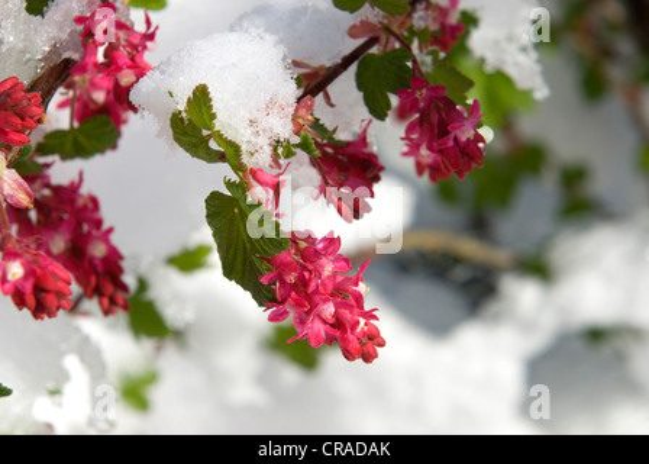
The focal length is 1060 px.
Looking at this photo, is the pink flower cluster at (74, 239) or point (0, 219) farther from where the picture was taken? The pink flower cluster at (74, 239)
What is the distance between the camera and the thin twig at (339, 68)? Approximately 391 mm
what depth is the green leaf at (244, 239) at Approximately 349 mm
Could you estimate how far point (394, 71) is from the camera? Approximately 385 mm
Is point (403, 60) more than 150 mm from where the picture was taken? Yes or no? Yes
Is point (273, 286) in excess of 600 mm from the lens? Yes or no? No
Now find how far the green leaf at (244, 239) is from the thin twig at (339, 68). Approximately 83 mm
